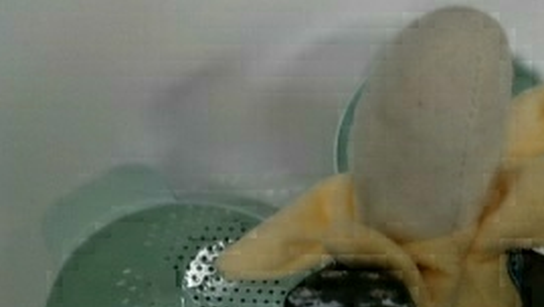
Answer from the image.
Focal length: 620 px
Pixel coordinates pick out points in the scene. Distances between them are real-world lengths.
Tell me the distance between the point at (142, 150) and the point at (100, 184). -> 3.3 centimetres
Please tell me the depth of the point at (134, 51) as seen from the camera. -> 40.6 centimetres
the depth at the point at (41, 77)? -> 40.8 centimetres
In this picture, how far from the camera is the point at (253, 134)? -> 39.4 centimetres
